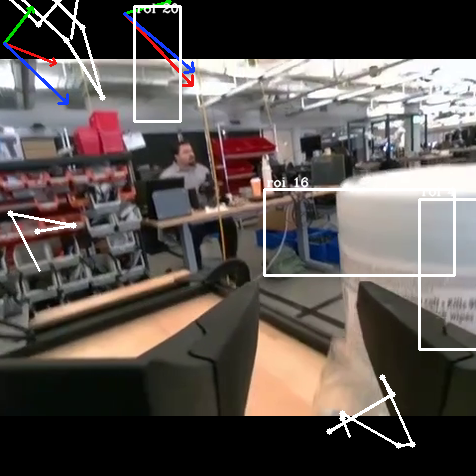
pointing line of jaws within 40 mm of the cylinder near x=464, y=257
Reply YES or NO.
NO
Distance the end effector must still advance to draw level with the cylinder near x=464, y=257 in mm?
10
